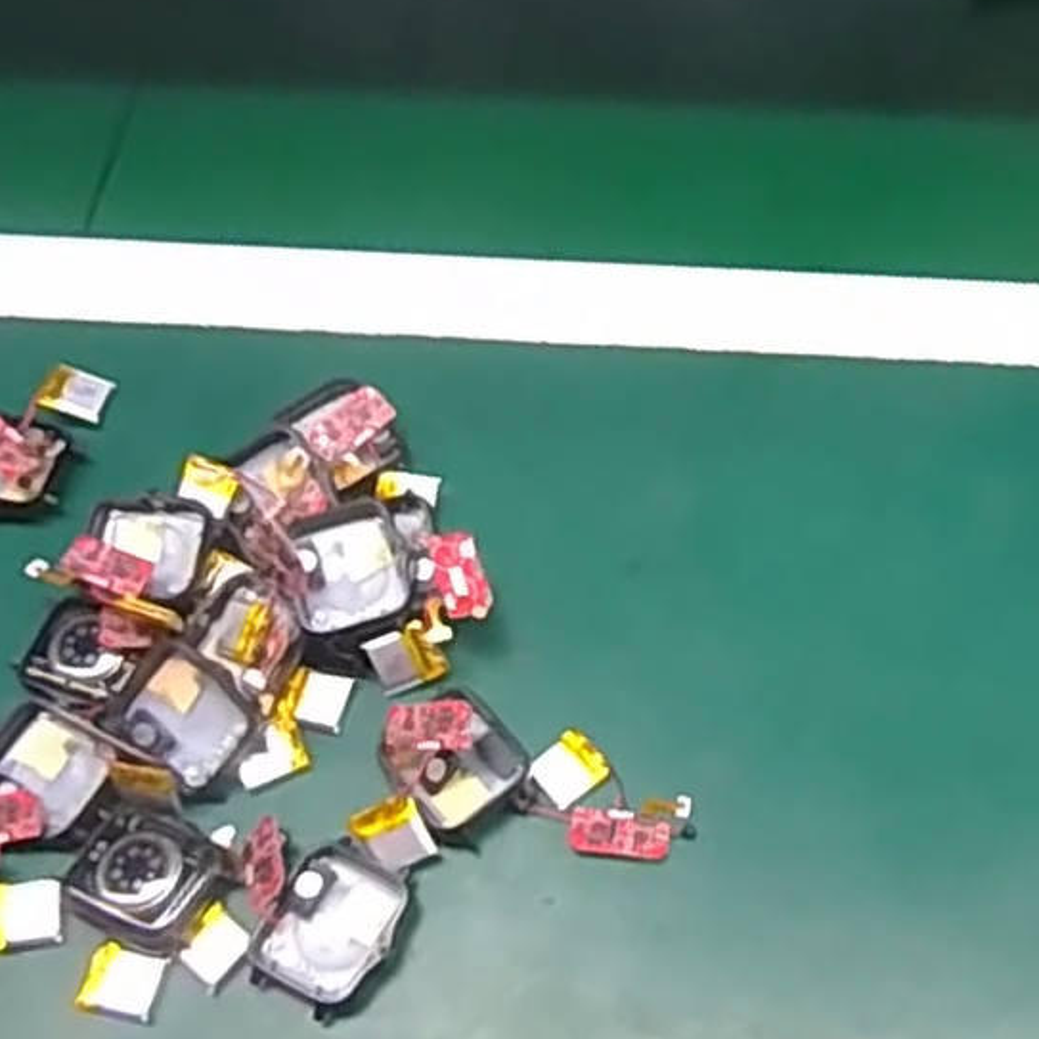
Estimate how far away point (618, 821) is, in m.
0.38
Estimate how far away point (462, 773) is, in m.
0.37
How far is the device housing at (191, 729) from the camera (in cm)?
39.5
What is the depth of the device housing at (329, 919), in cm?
36.8
